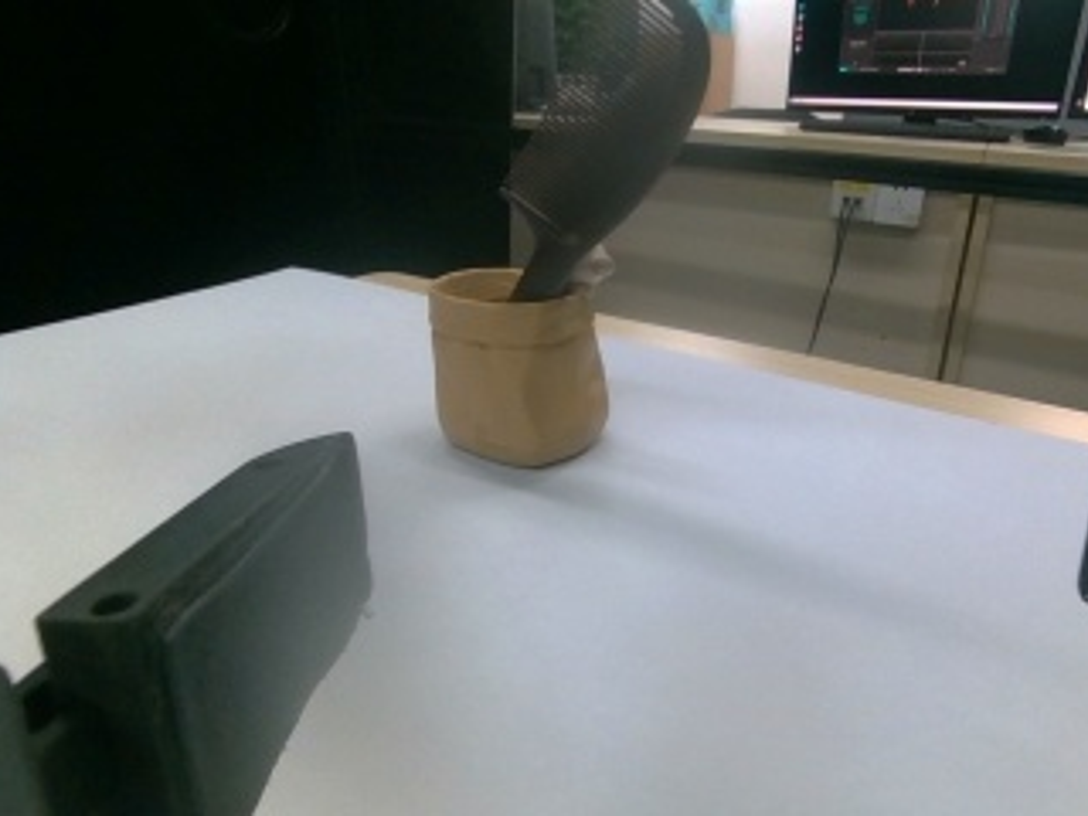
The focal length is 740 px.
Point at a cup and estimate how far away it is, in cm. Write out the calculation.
Position in the image: (515, 348)
Opposite edges: (437, 374), (600, 360)
Span in pixels = √((600 - 437)² + (374 - 360)²) = 164 px
True span ≈ 7.5 cm
Distance from the camera = focal length · true span / span in pixels = 740 · 7.5 / 164 = 33.8 cm
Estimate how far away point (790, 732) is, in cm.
20.8
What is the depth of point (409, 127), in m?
1.370
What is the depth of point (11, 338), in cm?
48.2
